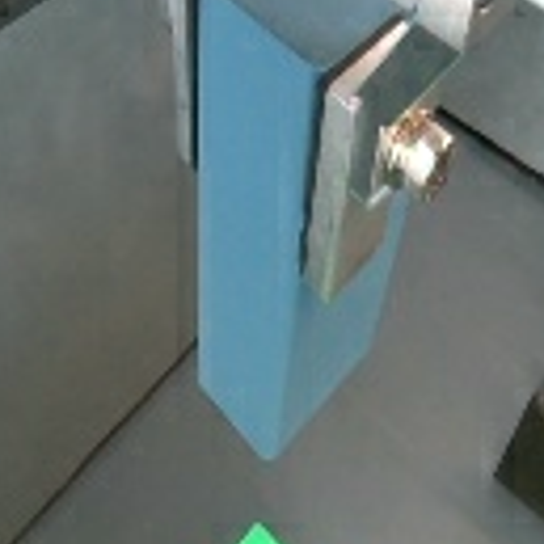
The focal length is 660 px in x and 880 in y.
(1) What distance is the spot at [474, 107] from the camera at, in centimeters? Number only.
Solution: 63.1
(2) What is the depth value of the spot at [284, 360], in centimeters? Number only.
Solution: 16.2
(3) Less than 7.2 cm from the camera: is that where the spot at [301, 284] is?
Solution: No
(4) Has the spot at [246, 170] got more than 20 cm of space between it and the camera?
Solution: No
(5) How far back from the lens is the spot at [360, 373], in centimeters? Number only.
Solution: 49.3
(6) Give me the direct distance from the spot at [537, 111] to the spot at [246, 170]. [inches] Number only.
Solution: 20.9
